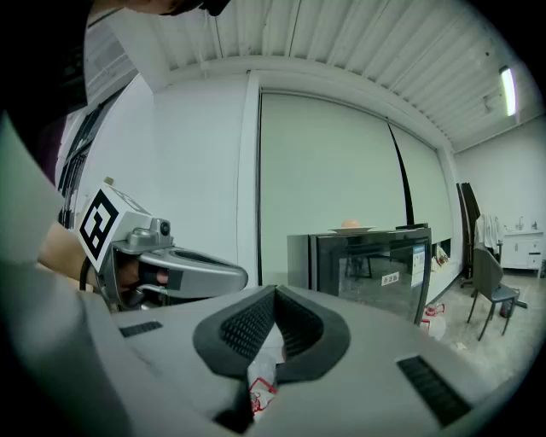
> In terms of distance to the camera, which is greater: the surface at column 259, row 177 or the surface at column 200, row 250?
the surface at column 259, row 177
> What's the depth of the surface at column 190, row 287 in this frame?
10.0 centimetres
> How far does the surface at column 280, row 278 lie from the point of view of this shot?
86.8 centimetres
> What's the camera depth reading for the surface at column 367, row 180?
104.5 centimetres
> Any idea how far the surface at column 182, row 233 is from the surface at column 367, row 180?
154.4 centimetres
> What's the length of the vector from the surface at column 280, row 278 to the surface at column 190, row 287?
85.0 centimetres
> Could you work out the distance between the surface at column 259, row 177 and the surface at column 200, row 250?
63.3 centimetres
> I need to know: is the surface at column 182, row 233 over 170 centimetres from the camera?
no
